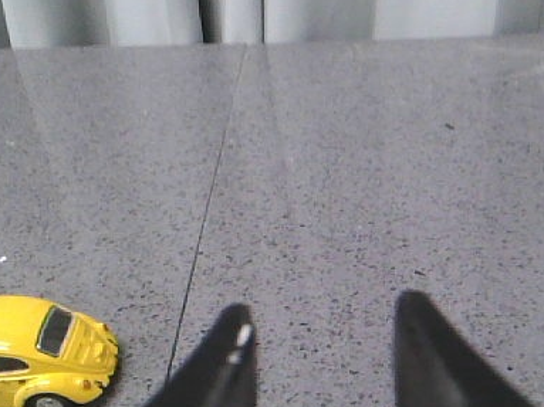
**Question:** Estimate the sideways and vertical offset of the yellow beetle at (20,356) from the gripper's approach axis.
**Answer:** left: 4.9 inches; down: 4.2 inches

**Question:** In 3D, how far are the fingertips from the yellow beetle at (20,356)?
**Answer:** 8.6 inches

